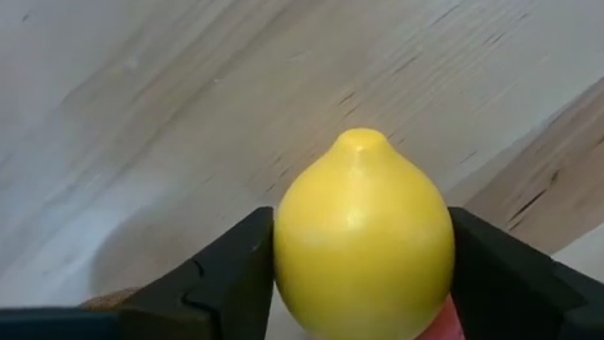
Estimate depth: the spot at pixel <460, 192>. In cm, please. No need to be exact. 12
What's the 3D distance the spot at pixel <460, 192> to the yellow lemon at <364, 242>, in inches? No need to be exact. 2
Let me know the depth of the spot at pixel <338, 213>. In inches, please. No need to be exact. 3
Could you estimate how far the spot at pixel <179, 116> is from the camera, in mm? 107
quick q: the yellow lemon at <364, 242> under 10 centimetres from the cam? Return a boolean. true
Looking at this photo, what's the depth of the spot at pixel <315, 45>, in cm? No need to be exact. 10
